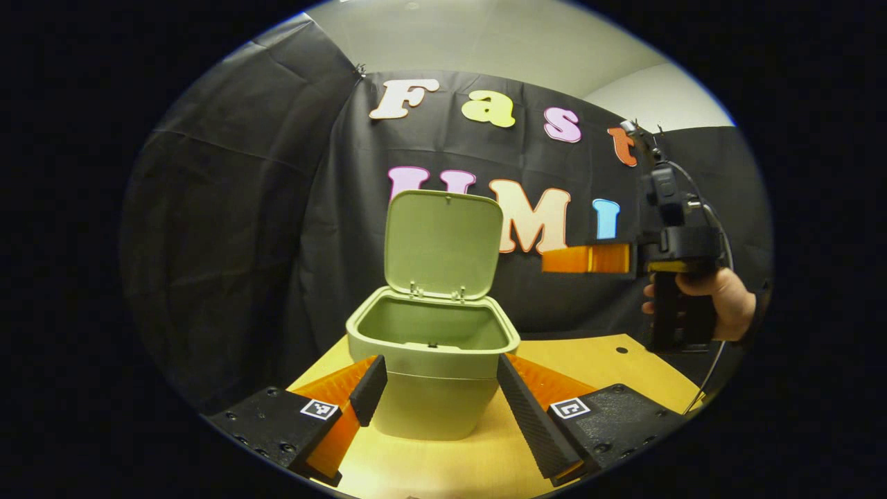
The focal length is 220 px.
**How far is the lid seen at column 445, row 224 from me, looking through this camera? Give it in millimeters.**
334 mm

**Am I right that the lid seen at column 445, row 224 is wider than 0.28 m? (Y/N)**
N

